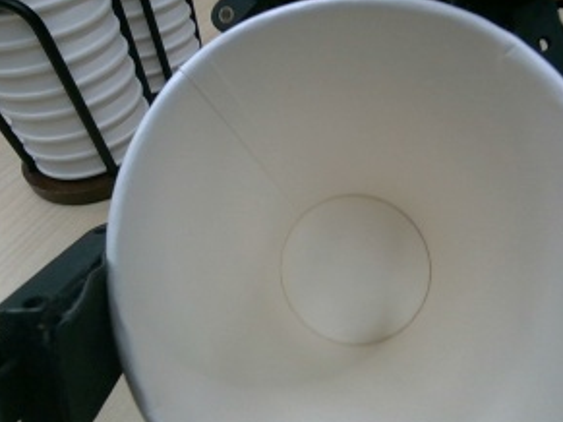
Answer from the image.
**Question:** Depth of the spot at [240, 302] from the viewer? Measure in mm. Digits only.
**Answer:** 98

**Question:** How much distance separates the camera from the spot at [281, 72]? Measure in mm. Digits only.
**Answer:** 77

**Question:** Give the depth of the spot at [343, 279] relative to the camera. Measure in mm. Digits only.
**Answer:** 114

